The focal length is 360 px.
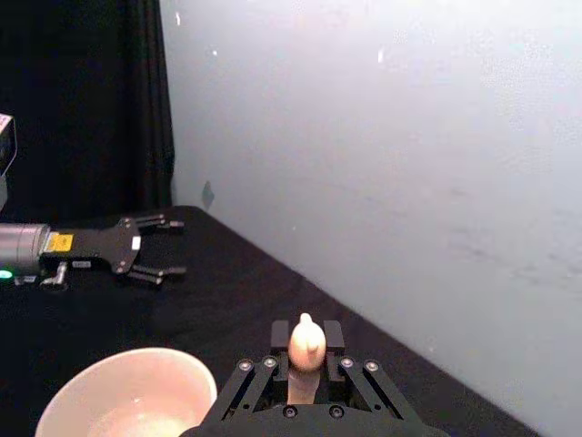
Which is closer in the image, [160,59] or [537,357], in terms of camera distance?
[537,357]

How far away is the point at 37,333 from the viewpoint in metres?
0.455

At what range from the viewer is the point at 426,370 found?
432 mm

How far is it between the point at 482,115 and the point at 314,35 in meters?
0.277

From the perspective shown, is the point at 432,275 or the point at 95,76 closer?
the point at 432,275

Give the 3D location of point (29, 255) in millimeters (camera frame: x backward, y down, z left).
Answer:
(-367, 38, 268)

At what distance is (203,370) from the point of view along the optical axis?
1.065 feet

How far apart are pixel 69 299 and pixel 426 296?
1.665 feet

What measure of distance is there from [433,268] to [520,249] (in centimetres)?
10.3

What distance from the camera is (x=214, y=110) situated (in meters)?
0.789

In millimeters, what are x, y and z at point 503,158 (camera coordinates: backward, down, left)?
(-352, -59, -212)

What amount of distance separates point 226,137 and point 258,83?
16.0cm

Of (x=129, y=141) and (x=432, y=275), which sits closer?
(x=432, y=275)

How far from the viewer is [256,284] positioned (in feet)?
1.963

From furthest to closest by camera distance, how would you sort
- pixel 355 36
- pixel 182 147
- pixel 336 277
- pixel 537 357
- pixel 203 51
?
pixel 182 147 > pixel 203 51 > pixel 336 277 > pixel 355 36 > pixel 537 357

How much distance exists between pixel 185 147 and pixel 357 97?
592 millimetres

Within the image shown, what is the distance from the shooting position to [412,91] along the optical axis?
1.359ft

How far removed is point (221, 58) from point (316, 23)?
0.930ft

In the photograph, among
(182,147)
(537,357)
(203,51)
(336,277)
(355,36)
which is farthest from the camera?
(182,147)

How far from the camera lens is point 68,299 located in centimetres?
53.0

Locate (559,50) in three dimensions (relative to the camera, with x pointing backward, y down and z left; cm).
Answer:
(-30.1, -14.3, -22.9)

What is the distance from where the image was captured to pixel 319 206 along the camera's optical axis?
22.80 inches

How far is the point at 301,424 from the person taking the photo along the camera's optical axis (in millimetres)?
95
